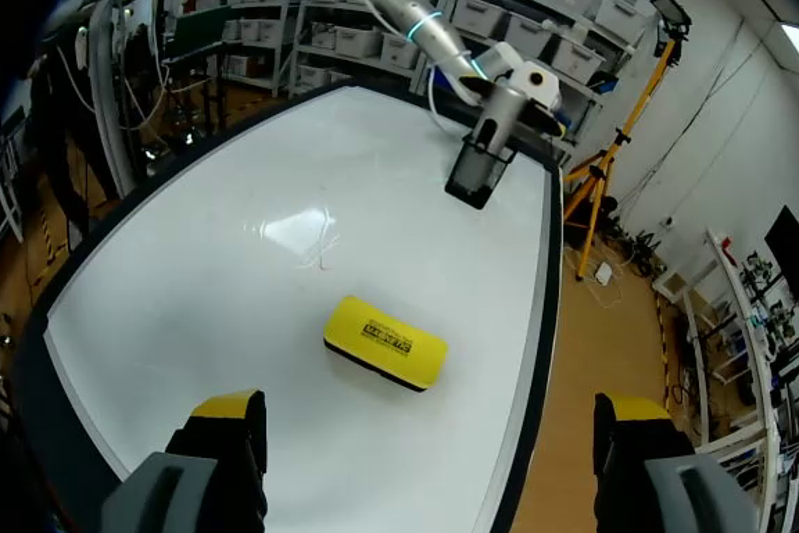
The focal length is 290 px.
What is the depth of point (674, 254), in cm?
218.7
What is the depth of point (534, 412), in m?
0.275
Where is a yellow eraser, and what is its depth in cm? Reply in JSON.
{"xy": [372, 339], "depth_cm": 25.2}
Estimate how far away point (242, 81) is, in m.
2.052
